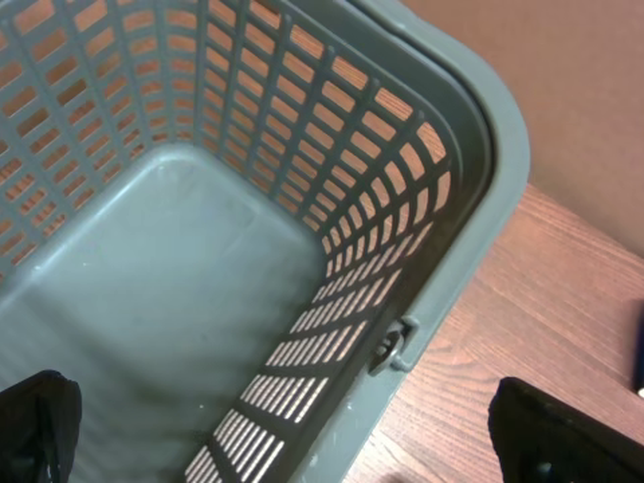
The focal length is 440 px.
[request] Where does the grey plastic lattice basket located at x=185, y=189 sit laterally compared with the fingertips (cm)? No need to be exact.
[reply] Just about 10 cm left.
[request] How far is the grey plastic lattice basket beyond where the jaws currently end, along the gripper axis (cm)? No need to be exact.
[reply] I'd say 38 cm.
